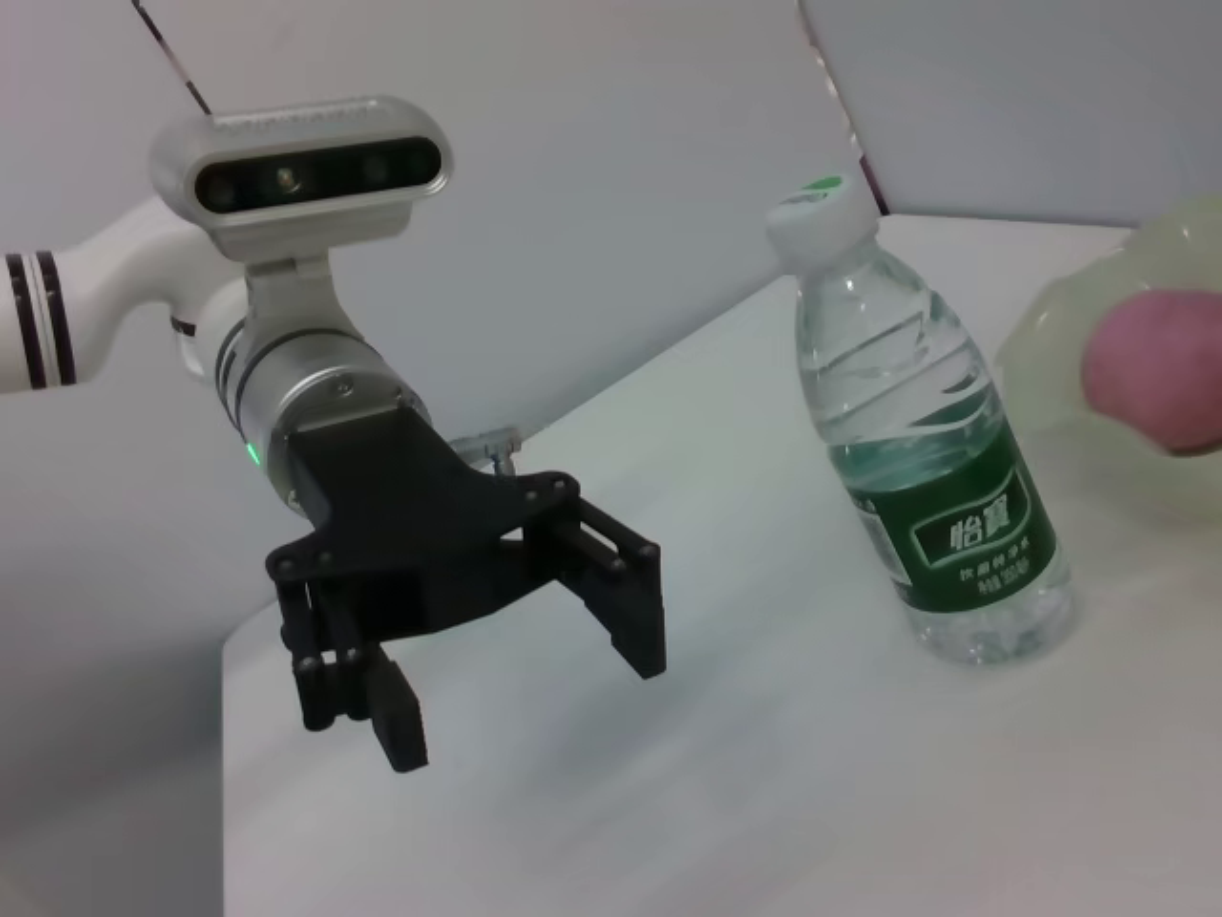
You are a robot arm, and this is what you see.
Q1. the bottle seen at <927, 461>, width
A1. Approx. 5.9 centimeters.

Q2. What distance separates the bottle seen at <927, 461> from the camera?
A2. Approx. 37.6 centimeters.

